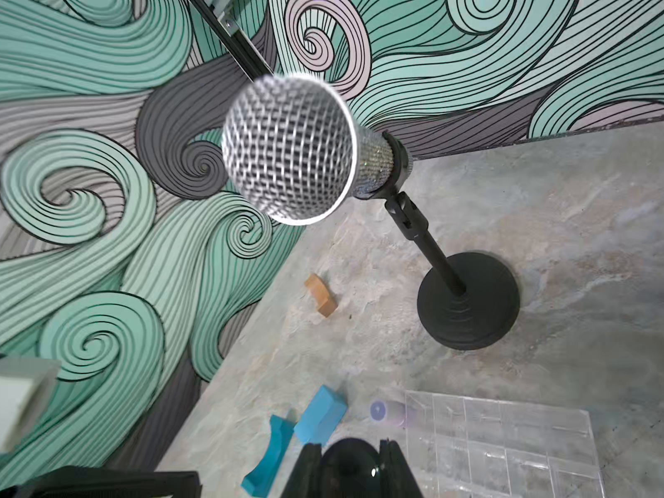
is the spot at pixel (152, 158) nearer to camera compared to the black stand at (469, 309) no
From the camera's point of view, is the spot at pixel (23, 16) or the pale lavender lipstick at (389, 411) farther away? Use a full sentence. Seen from the camera, of the pale lavender lipstick at (389, 411) and the spot at pixel (23, 16) the further one is the spot at pixel (23, 16).
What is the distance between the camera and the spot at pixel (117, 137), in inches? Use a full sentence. Measured from the camera, the spot at pixel (117, 137) is 17.3 in away.
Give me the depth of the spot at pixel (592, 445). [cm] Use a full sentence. From where the picture was taken, the spot at pixel (592, 445) is about 19.4 cm away.
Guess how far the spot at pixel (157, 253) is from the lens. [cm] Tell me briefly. The spot at pixel (157, 253) sits 48.4 cm from the camera.
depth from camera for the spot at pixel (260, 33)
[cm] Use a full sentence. The spot at pixel (260, 33) lies at roughly 51.2 cm from the camera.
